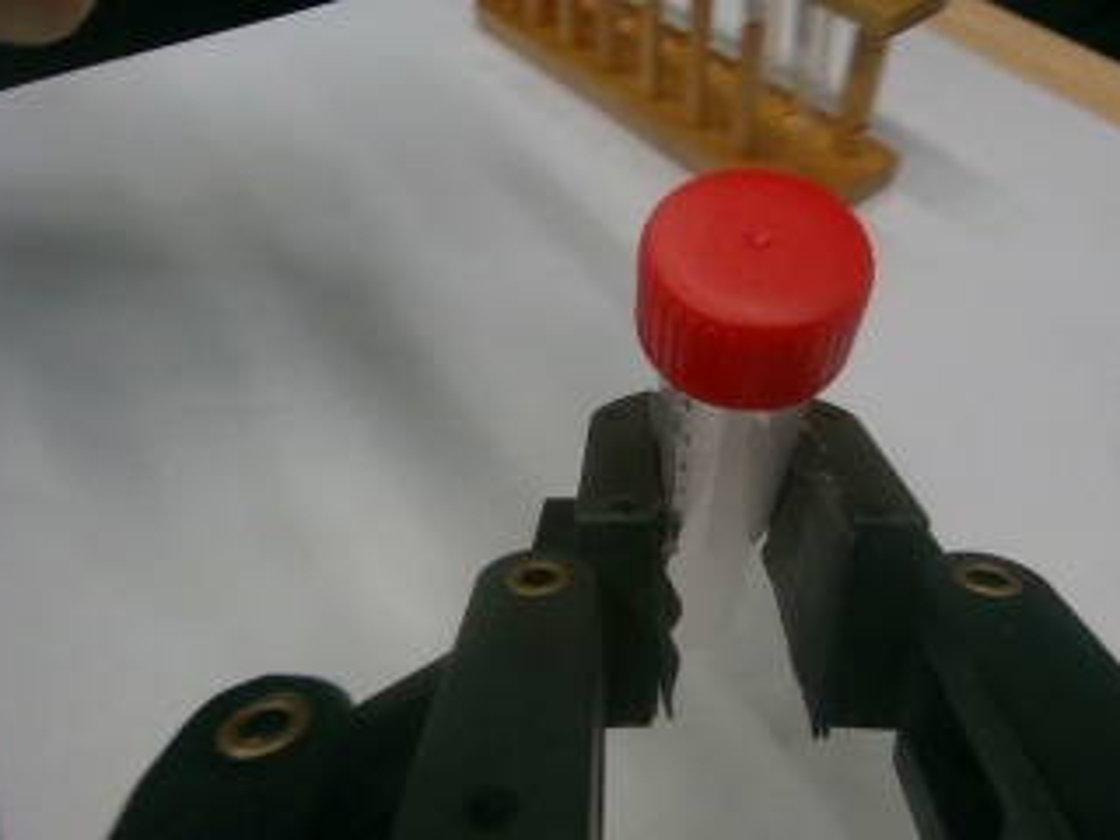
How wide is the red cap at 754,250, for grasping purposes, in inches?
0.8 inches

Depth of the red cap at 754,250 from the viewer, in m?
0.063 meters

